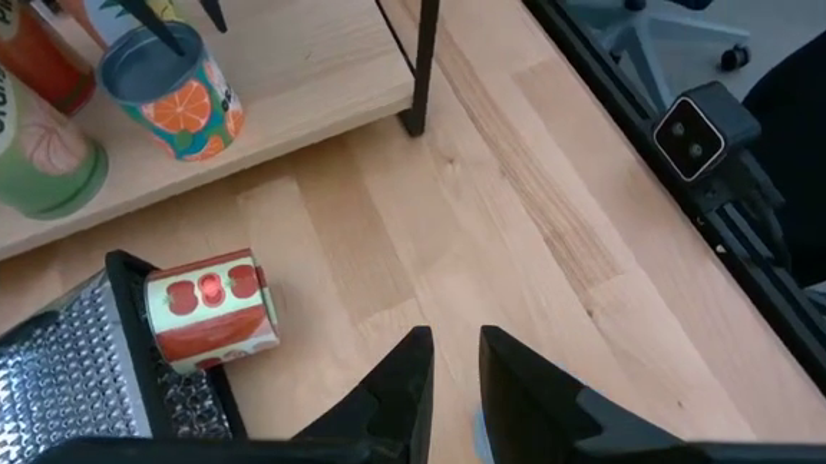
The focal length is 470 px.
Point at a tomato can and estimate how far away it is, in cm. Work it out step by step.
Location: (212, 322)
Opposite edges: (195, 262), (226, 361)
Size in pixels = √((226 - 195)² + (361 - 262)²) = 104 px
Real size ≈ 5.9 cm
Depth = focal length × real size / size in pixels = 470 × 5.9 / 104 = 26.7 cm
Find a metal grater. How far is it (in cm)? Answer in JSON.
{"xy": [43, 391], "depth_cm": 23.6}
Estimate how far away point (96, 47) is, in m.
0.360
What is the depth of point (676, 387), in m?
0.272
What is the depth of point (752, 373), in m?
0.271
